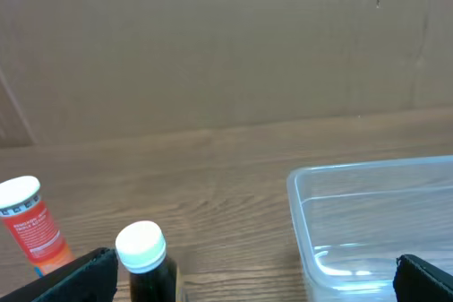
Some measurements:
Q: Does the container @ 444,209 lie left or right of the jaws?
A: Right.
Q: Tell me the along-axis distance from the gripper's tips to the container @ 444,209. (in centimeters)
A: 17.5 centimeters.
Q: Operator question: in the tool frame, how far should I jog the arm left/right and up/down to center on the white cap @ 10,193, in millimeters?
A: To center the white cap @ 10,193 on the tool axis, the gripper moves 173 millimeters to the left and 38 millimeters down.
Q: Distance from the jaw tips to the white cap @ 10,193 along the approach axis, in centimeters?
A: Still 10.3 centimeters.
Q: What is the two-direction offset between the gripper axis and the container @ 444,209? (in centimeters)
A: To line the gripper up with the container @ 444,209 in its own frame, it should move 19.6 centimeters to the right and 10.2 centimeters down.
